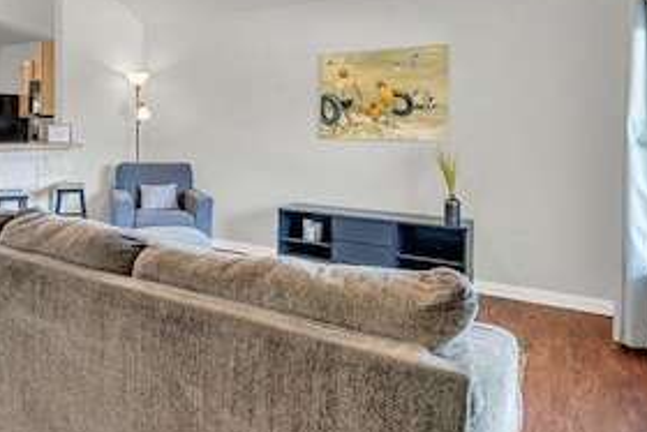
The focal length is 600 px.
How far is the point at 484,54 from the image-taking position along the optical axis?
4978 mm

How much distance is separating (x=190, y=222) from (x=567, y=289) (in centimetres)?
285

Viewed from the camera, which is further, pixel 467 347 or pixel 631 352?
pixel 631 352

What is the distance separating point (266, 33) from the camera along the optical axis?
557 centimetres

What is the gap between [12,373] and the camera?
180 cm

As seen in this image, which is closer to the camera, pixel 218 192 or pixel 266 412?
pixel 266 412

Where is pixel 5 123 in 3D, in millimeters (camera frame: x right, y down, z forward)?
(-3482, -988, 5873)

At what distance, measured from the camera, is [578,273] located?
5001 millimetres

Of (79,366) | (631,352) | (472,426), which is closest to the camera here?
(472,426)

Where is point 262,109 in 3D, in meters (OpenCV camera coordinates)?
(-0.61, -1.03, 5.72)

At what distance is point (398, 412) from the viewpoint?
128cm

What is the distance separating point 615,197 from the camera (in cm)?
482

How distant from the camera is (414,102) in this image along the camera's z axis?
5.20 m

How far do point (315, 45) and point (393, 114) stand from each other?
37.1 inches

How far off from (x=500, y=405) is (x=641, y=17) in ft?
10.1

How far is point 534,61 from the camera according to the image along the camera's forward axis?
4.87 metres

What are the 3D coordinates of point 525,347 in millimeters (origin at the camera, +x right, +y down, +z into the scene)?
(1002, 667, 3786)

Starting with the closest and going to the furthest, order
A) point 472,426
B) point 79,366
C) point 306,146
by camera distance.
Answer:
1. point 472,426
2. point 79,366
3. point 306,146

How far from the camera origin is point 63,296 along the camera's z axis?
1652mm

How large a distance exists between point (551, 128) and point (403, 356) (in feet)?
13.1

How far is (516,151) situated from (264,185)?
213 centimetres

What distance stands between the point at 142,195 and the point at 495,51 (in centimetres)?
315

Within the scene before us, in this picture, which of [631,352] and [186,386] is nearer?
[186,386]
